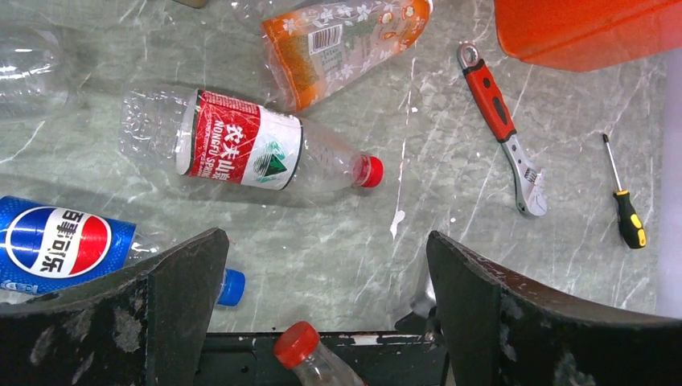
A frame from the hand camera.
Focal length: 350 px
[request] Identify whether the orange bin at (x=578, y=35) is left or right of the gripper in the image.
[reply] Right
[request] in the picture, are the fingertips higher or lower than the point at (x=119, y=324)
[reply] Higher
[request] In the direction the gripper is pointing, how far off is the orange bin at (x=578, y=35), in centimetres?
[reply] 32.5 centimetres
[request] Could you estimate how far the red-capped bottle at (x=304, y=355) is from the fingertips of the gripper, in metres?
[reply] 0.196 metres
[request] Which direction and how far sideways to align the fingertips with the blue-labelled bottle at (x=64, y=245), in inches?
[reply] Left by 6.7 inches
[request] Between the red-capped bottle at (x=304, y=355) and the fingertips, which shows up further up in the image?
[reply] The fingertips
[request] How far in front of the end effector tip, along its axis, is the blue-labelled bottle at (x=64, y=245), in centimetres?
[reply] 3.1 centimetres
